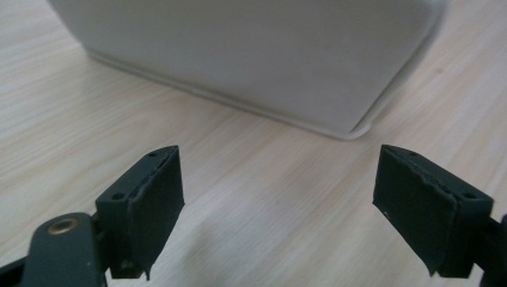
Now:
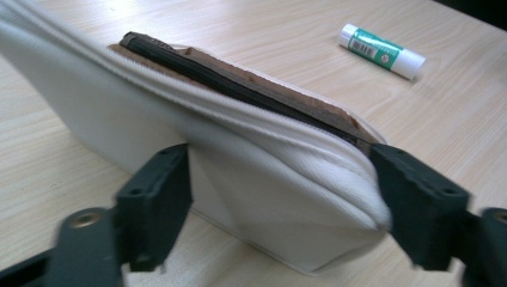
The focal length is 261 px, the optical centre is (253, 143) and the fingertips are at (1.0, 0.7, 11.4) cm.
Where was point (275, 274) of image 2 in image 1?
[308, 143]
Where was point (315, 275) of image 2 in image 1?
[352, 138]
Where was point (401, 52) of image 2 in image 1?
out of view
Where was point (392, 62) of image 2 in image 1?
out of view
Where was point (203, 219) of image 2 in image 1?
[232, 106]
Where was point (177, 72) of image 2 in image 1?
out of view
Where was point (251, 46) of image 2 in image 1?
out of view
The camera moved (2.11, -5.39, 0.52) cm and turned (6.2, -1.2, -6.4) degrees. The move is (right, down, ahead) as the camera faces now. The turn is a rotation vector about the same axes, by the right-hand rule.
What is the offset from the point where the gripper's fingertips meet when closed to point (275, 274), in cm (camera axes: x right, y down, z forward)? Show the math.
In image 1: (308, 143)
Lens distortion: small
With the camera's turn undone = (308, 143) rotated by (-6.2, 1.2, 6.4) degrees = (312, 178)
Parallax in y = 178 − 274 = -96 px
Pixels from centre = 178 − 143 = 35 px
Depth = (focal length × move down − pixels from centre × move ahead) ÷ parallax = (261 × (-5.39) − 35 × 0.52) ÷ (-96) = (-1406.79 − 18.2) ÷ (-96) = -1424.99 ÷ (-96) = 14.8 cm
Right of the camera = (x − centre x) × depth ÷ focal length = (275 − 253) × 14.8 ÷ 261 = 1.2 cm
Down from the camera = (y − centre y) × depth ÷ focal length = (274 − 143) × 14.8 ÷ 261 = 7.4 cm
From the fingertips = (right, down, depth) − fingertips = (1.2, 7.4, 14.8) − (1.0, 0.7, 11.4) = (0.2, 6.7, 3.4) cm
Would the fingertips close on that exact spot? no
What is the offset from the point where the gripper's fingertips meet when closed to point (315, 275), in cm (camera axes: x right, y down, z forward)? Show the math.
In image 1: (352, 138)
Lens distortion: small
With the camera's turn undone = (352, 138) rotated by (-6.2, 1.2, 6.4) degrees = (357, 178)
Parallax in y = 178 − 275 = -97 px
Pixels from centre = 178 − 143 = 35 px
Depth = (focal length × move down − pixels from centre × move ahead) ÷ parallax = (261 × (-5.39) − 35 × 0.52) ÷ (-97) = (-1406.79 − 18.2) ÷ (-97) = -1424.99 ÷ (-97) = 14.7 cm
Right of the camera = (x − centre x) × depth ÷ focal length = (315 − 253) × 14.7 ÷ 261 = 3.5 cm
Down from the camera = (y − centre y) × depth ÷ focal length = (275 − 143) × 14.7 ÷ 261 = 7.4 cm
From the fingertips = (right, down, depth) − fingertips = (3.5, 7.4, 14.7) − (1.0, 0.7, 11.4) = (2.5, 6.7, 3.3) cm
Would the fingertips close on that exact spot? no
